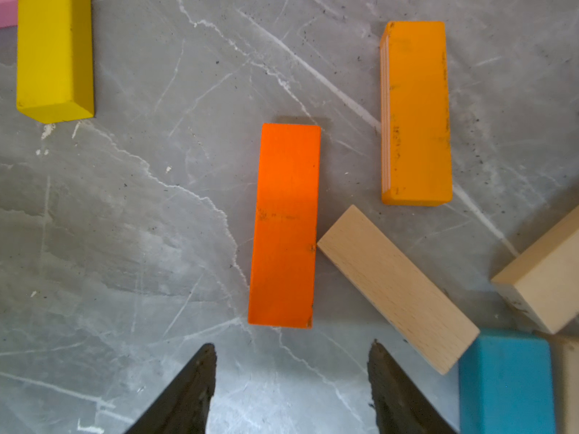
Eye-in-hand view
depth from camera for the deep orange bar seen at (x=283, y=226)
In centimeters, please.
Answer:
Estimated at 11cm.
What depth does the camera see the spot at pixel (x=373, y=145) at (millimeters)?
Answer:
Maybe 137mm.
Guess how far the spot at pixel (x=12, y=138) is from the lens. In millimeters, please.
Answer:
About 140mm from the camera.
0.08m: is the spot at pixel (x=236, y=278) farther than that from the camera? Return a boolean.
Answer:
true
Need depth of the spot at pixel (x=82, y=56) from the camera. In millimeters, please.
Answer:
Close to 133mm.
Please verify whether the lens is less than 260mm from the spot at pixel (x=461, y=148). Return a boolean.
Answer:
true
